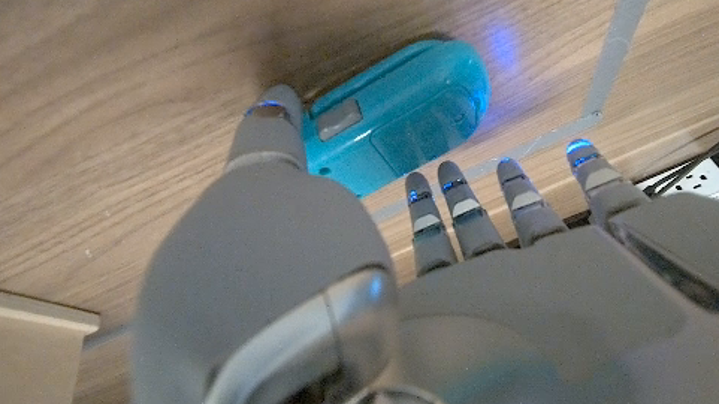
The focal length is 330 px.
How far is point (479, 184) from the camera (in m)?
0.278
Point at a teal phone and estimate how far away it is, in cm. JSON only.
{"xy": [395, 123], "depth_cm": 13.5}
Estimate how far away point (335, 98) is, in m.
0.140
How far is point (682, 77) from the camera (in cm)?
24.0
